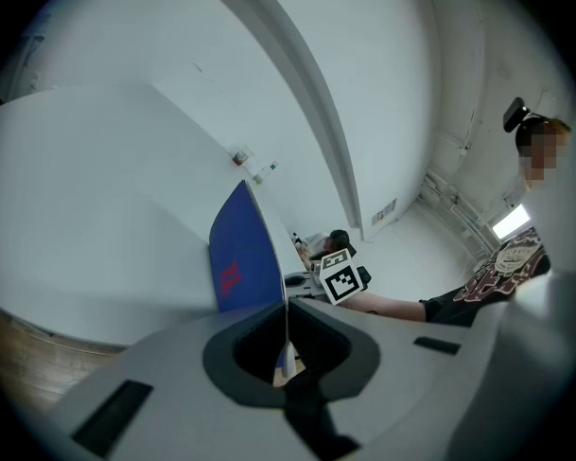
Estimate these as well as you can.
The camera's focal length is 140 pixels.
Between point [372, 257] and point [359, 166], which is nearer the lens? Point [359, 166].
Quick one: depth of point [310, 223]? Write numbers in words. Six feet.
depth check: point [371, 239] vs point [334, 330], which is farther Point [371, 239].
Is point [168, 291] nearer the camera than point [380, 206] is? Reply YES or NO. YES.
